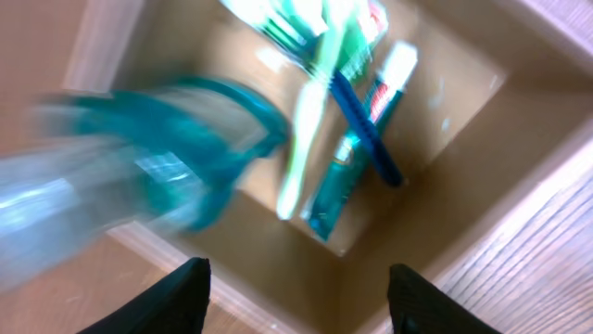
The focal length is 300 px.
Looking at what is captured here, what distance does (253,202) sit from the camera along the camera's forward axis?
255 mm

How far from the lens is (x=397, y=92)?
20.9cm

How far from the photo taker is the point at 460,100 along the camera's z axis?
20.6 cm

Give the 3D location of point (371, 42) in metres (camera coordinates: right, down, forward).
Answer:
(0.050, -0.085, 0.202)

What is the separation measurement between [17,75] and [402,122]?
333mm

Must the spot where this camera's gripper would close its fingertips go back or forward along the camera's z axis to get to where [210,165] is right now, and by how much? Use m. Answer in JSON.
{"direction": "forward", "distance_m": 0.025}

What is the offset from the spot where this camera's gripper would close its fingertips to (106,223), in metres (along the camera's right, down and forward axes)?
(-0.062, -0.016, 0.003)

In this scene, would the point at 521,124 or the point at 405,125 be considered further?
the point at 405,125

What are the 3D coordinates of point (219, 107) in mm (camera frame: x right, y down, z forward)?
(-45, -35, 172)

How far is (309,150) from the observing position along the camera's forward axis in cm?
23.7

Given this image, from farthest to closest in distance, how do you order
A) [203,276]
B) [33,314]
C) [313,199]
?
[33,314], [313,199], [203,276]

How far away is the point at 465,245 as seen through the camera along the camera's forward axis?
135 millimetres

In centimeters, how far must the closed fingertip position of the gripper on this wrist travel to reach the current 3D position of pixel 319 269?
14.6

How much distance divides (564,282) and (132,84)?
334 millimetres

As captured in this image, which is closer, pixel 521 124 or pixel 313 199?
pixel 521 124

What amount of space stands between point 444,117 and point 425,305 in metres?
0.174

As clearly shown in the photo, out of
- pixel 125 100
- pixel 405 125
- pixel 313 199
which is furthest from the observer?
pixel 313 199

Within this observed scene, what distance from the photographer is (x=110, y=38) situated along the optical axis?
137 millimetres

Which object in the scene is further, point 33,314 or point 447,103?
point 33,314

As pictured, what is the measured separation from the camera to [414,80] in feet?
0.679

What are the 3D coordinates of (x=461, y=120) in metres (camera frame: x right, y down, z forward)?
(0.115, -0.033, 0.209)

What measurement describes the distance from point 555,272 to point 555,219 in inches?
1.83

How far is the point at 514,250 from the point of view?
23.3 centimetres

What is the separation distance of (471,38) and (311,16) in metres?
0.097

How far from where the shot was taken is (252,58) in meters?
0.222

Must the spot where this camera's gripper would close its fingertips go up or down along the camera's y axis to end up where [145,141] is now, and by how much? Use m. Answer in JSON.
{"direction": "up", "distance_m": 0.043}

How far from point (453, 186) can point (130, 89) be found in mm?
188
